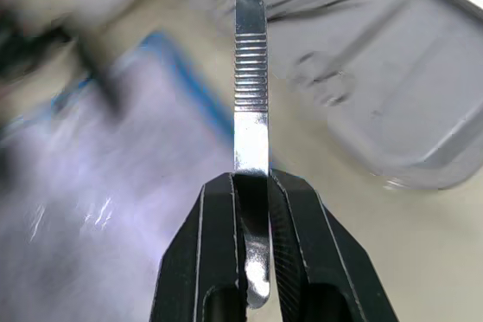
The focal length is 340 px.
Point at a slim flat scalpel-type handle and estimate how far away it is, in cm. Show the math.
Pixel: (251, 84)
Edges: (234, 131), (268, 130)
Size in the image = sqrt((268 - 234)**2 + (131 - 130)**2) = 34 px
True size ~ 1.0 cm
Depth = focal length * true size / size in the image = 340 * 1.0 / 34 = 10.0 cm
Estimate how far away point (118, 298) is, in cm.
18.1
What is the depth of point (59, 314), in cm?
17.8
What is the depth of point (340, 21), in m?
0.274
